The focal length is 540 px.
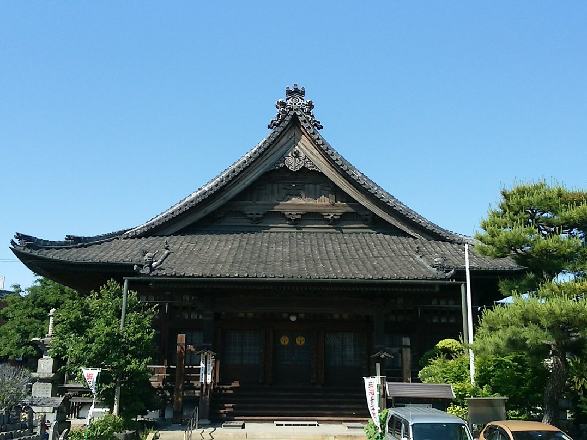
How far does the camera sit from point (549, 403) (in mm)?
12691

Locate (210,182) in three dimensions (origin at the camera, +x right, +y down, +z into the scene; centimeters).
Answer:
(-312, -143, 2026)

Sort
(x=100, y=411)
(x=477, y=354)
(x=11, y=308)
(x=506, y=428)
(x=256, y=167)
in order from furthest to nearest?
(x=11, y=308) > (x=256, y=167) > (x=100, y=411) > (x=477, y=354) > (x=506, y=428)

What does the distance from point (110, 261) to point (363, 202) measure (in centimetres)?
907

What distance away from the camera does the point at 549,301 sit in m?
11.2

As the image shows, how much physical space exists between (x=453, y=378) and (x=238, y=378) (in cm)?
729

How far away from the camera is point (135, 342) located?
45.8 feet

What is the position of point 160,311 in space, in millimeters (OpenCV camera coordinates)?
(-4478, 3073, 18107)

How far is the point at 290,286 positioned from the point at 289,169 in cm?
577

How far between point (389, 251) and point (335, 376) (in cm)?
464

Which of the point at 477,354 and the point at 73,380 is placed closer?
the point at 477,354

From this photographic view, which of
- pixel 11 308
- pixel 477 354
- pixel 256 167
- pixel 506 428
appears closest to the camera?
pixel 506 428

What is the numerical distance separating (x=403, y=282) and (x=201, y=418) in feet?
23.0

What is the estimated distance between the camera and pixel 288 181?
2062 cm

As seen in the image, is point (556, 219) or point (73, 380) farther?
point (73, 380)

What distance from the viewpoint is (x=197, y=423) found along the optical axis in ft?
49.4

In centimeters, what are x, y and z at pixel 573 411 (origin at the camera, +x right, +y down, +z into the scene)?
(781, 536, 1500)

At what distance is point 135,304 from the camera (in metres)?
15.1

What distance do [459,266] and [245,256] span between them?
678 centimetres

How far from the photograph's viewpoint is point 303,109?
827 inches

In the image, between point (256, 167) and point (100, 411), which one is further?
point (256, 167)

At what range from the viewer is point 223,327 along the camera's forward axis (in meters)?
18.4

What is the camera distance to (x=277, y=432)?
14.4 metres
